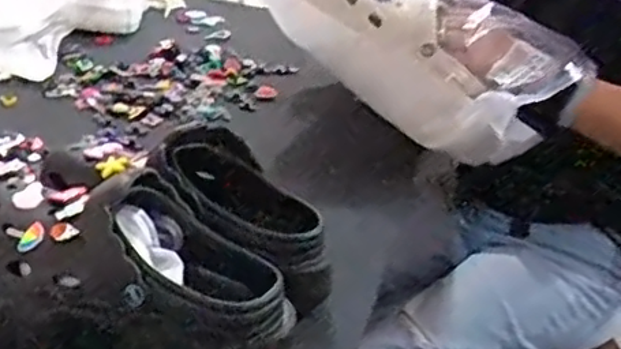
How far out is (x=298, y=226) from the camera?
0.639 meters

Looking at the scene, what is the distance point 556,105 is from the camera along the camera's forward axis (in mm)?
892

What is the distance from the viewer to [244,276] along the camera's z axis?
538mm

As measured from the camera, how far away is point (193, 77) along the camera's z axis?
1060mm

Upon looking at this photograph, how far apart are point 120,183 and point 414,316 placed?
1.973 feet

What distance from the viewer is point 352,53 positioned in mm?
885

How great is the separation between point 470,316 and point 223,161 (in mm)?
523

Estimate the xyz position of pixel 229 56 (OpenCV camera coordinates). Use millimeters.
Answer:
(-120, -175, 1138)

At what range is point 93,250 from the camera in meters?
0.496

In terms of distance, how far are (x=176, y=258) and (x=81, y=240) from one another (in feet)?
0.220

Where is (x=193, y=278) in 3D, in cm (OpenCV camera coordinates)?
(-8.4, 7.4, 53.8)

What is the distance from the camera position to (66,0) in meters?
1.175

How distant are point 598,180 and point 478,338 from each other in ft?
0.824

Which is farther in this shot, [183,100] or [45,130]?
[183,100]

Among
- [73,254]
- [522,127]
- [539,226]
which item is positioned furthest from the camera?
[539,226]

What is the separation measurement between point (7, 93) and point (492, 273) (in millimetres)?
671

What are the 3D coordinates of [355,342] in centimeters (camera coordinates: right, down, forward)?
(5.6, 21.3, 97.0)

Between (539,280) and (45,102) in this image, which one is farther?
(539,280)

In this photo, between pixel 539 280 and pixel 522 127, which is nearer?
pixel 522 127

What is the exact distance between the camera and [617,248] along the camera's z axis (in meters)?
1.079

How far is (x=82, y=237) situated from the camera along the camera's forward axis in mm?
499

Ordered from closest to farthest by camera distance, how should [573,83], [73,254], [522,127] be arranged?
[73,254] → [573,83] → [522,127]

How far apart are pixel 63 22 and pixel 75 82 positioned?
226 mm
